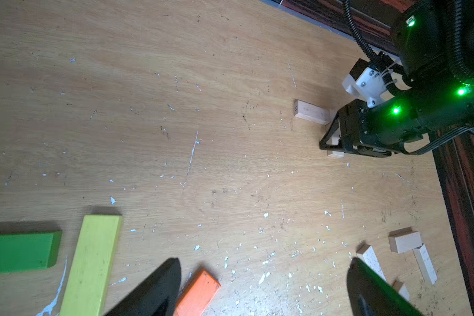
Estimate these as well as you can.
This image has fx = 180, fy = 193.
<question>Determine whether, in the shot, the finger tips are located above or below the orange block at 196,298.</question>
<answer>above</answer>
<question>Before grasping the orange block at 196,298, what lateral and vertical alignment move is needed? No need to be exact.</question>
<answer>left by 7 cm; down by 13 cm</answer>
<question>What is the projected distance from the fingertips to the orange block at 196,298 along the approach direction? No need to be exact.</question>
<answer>6 cm</answer>
